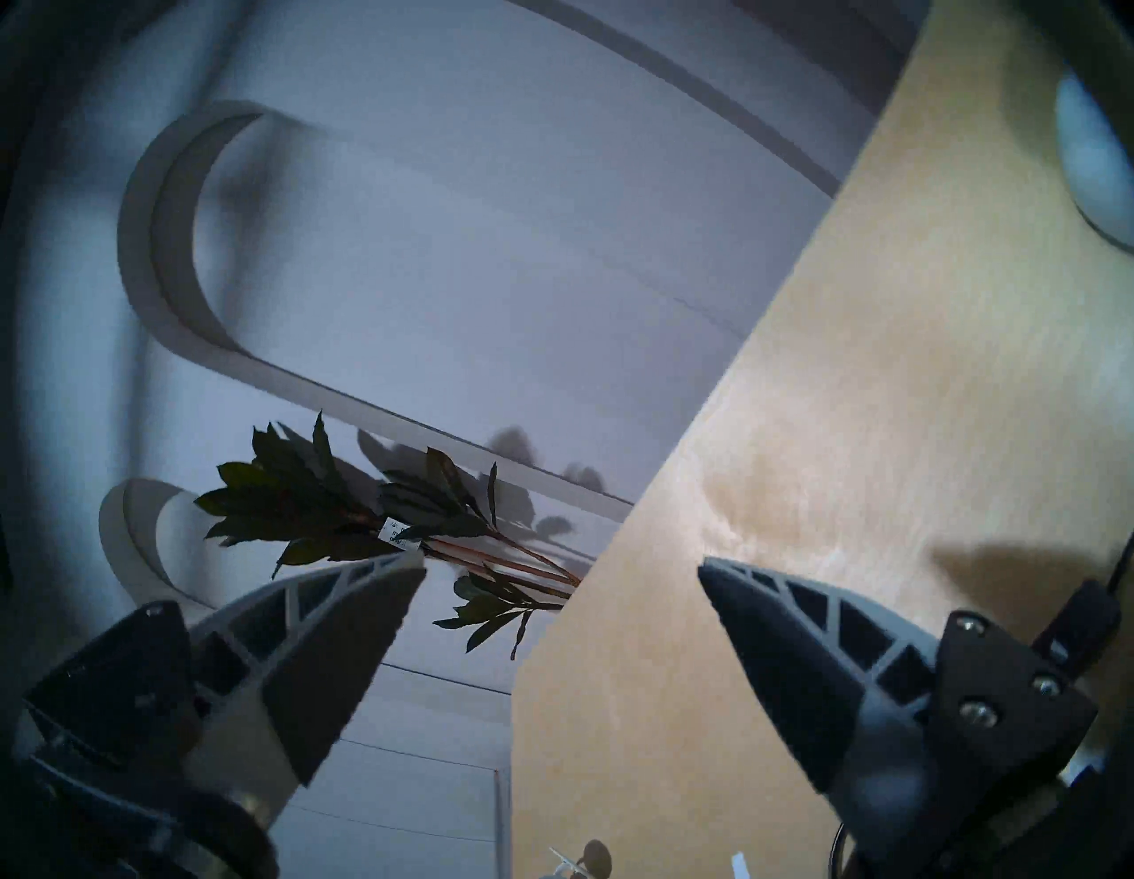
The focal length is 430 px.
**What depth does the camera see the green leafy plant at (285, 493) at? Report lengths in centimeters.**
113.0 cm

